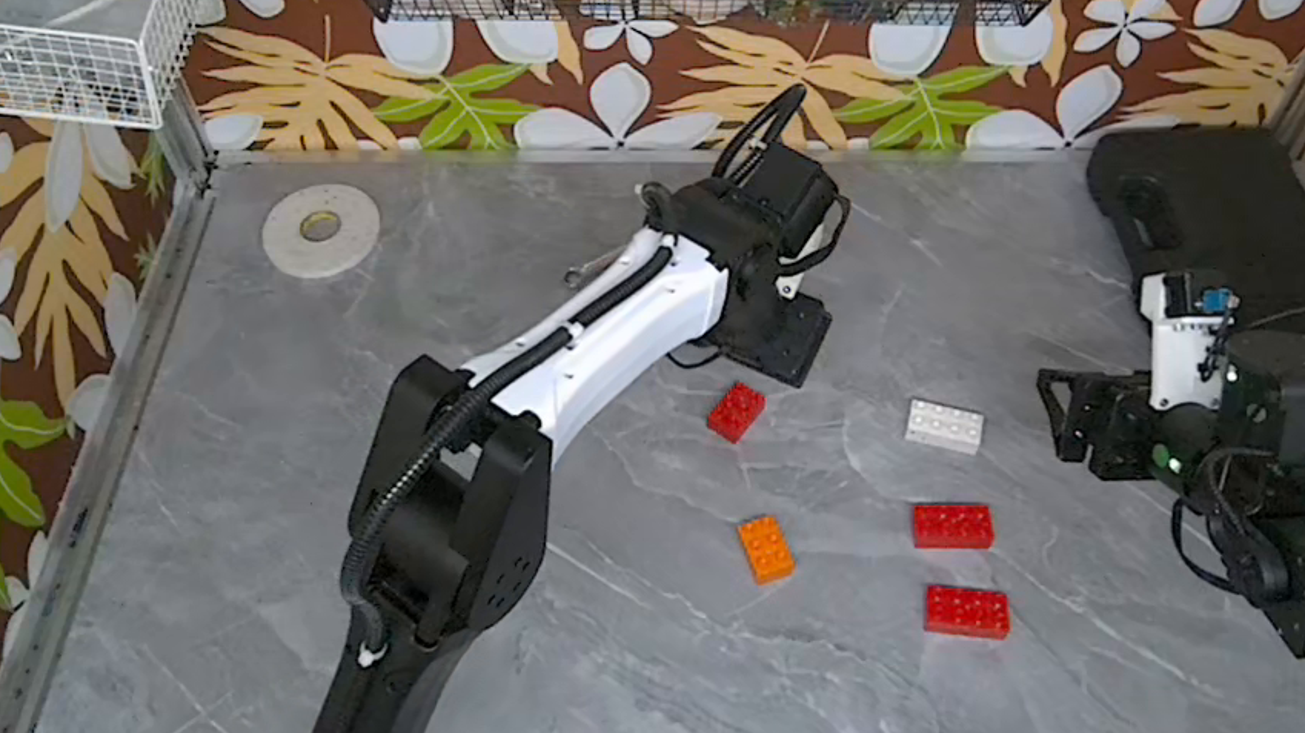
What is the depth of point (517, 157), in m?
1.265
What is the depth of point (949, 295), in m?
1.125
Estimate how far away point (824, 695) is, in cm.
87.0
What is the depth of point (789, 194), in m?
0.775
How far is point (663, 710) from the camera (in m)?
0.864
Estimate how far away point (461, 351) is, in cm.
107.1
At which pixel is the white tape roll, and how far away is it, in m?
(315, 229), 1.157 m
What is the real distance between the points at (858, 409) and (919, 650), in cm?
22.4
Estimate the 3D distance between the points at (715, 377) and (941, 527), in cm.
24.4
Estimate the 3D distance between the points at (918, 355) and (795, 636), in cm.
30.3
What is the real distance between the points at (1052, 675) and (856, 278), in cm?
41.3
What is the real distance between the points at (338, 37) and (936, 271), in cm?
65.4
